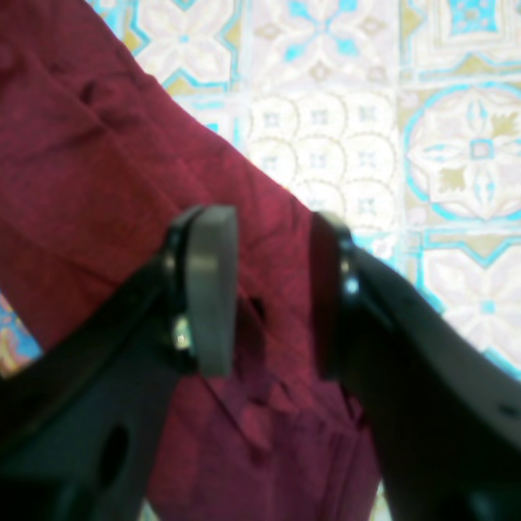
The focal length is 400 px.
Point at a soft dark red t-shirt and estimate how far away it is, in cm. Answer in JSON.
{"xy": [64, 160], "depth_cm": 21.7}
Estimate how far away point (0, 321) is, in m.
0.23
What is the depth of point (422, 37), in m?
0.24
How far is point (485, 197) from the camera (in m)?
0.22
